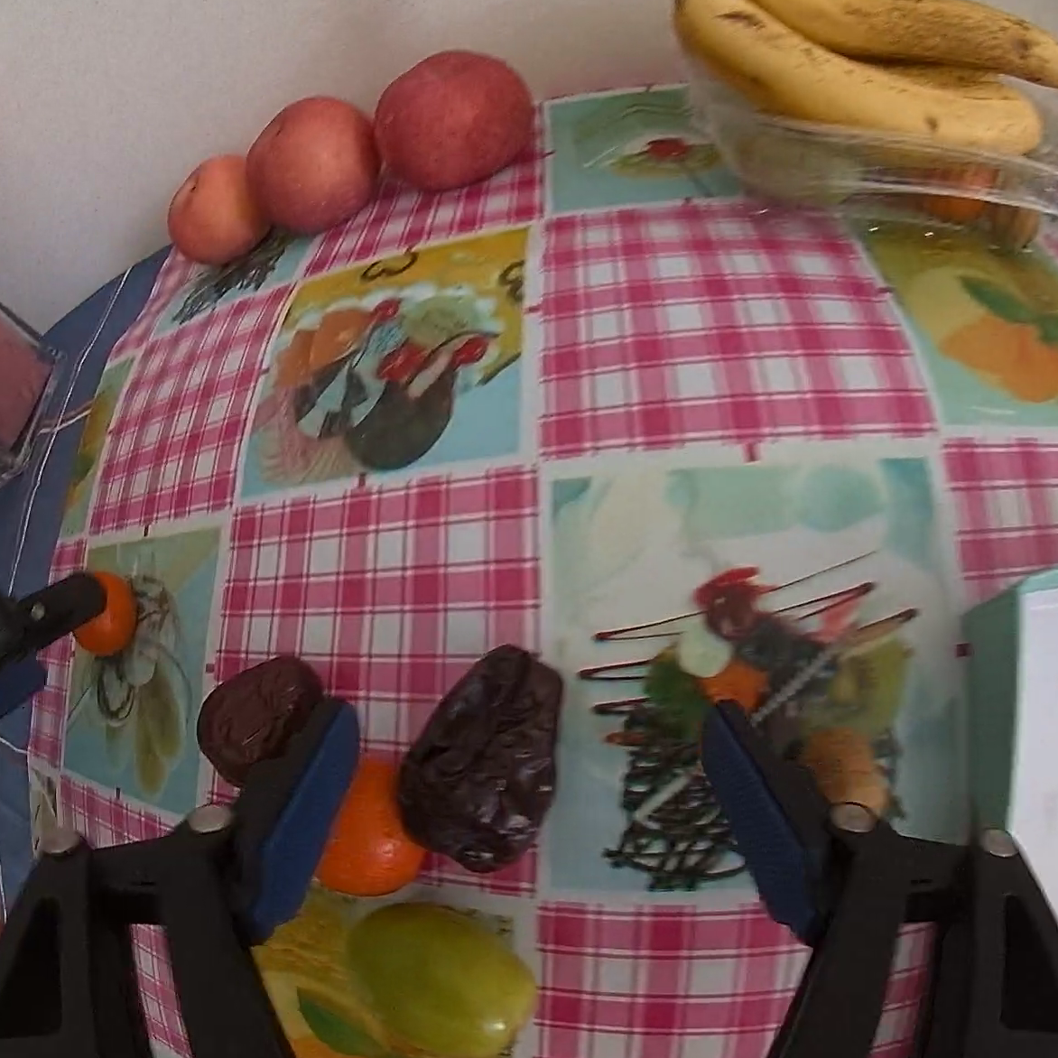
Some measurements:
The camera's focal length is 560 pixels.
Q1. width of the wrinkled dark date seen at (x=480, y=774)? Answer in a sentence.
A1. The span of the wrinkled dark date seen at (x=480, y=774) from edge to edge is 3.4 centimeters.

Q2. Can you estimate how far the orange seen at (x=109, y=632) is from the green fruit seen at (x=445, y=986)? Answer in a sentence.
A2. The orange seen at (x=109, y=632) lies at a distance from the green fruit seen at (x=445, y=986) of about 18.8 centimeters.

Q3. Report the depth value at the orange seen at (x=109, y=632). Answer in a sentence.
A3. The scene depth at the orange seen at (x=109, y=632) is 18.1 centimeters.

